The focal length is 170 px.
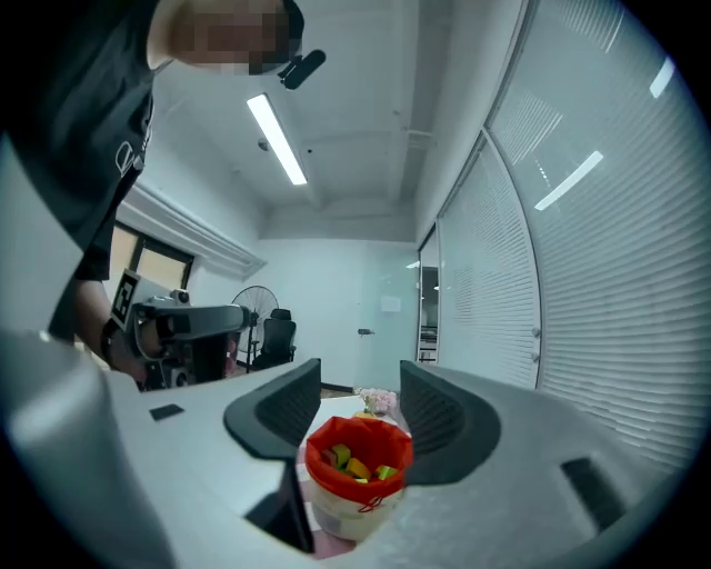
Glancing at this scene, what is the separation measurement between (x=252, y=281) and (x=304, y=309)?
4.166ft

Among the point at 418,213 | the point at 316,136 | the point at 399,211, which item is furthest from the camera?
the point at 399,211

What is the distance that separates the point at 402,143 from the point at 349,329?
2.59 m

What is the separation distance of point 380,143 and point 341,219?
1.41m

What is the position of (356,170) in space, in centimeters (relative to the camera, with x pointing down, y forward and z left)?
(-168.4, 231.0, 2.3)

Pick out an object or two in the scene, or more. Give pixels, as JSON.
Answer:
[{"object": "container", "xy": [358, 476]}]

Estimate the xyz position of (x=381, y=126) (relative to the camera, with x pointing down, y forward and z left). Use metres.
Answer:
(-1.825, 1.559, -0.286)

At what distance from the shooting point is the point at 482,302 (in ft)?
2.87

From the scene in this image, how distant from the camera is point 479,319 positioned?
2.923 feet

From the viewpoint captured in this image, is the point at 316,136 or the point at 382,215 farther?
the point at 382,215

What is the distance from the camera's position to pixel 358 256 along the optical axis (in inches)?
105.72

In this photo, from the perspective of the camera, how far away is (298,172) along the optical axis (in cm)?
175.3

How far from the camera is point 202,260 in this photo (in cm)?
202.1

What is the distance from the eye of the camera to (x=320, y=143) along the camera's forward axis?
1837 mm

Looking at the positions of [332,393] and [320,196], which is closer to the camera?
[332,393]

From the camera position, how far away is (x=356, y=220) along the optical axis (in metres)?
2.86

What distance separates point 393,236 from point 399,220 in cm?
32.6

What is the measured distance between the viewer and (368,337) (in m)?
2.37
